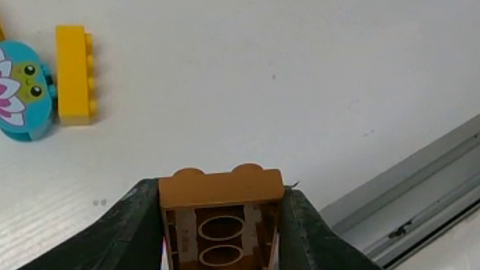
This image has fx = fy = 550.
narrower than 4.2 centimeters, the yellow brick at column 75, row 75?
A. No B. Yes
B
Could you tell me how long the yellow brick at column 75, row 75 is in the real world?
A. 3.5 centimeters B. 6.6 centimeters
B
